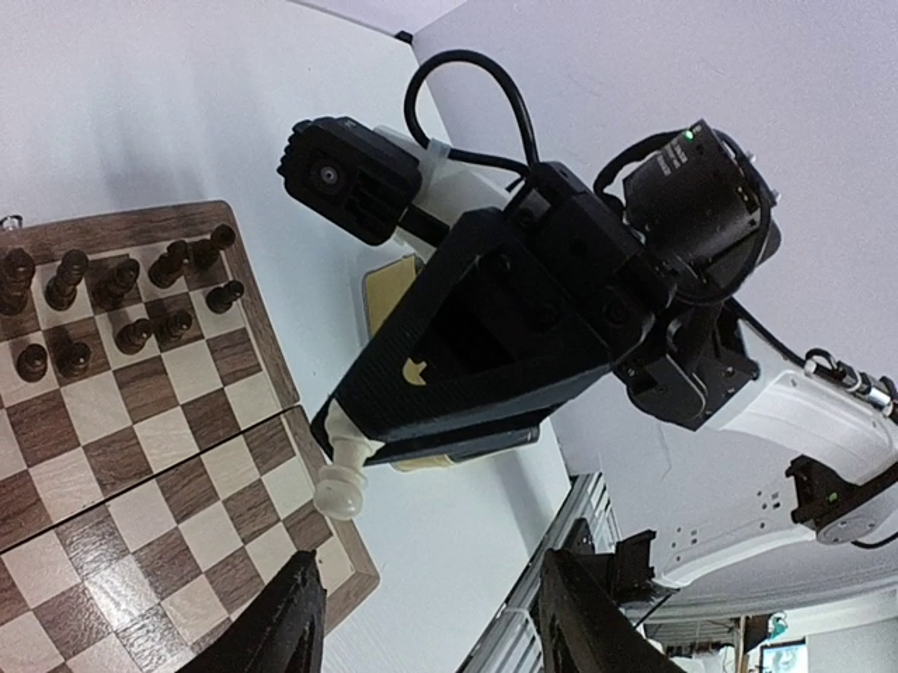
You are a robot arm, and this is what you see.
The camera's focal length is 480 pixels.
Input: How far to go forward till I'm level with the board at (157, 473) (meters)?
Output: The board at (157, 473): 0.097 meters.
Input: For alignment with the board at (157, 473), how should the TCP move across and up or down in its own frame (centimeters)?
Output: Shift 14.4 centimeters left and 7.0 centimeters down.
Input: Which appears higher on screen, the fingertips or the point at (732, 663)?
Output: In the picture, the fingertips appear higher than the point at (732, 663).
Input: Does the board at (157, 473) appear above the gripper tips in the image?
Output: Yes.
